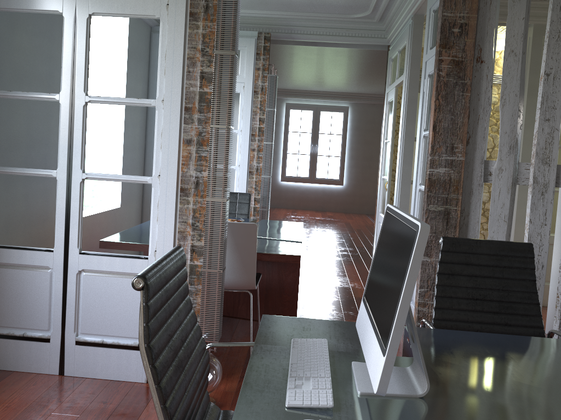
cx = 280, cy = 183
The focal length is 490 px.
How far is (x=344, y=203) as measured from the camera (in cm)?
1231

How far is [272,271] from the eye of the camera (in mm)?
3880

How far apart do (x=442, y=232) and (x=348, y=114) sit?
990 centimetres

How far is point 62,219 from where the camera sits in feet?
9.02

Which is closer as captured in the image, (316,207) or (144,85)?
(144,85)

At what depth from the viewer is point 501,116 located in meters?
2.51

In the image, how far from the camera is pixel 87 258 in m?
2.75

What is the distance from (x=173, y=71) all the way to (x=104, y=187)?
2.49 ft

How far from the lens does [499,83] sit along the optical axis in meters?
5.88

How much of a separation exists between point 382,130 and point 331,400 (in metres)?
5.29

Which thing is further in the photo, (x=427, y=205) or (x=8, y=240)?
(x=8, y=240)

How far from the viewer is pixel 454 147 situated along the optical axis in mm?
2490

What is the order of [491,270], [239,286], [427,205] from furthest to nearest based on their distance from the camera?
[239,286]
[427,205]
[491,270]

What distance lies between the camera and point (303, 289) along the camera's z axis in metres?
4.94

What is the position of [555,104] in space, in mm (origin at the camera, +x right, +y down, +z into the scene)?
(1412, -403, 2493)

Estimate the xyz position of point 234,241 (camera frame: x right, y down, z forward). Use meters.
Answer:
(-0.29, 0.37, 3.05)

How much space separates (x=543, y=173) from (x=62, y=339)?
9.17ft

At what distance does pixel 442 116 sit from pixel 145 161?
162cm

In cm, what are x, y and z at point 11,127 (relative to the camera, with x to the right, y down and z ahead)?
(-153, -32, 276)

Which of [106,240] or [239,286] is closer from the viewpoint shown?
[106,240]

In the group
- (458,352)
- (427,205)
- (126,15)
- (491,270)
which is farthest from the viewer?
(126,15)

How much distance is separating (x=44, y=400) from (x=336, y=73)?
7903 millimetres

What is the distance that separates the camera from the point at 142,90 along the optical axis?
2700mm
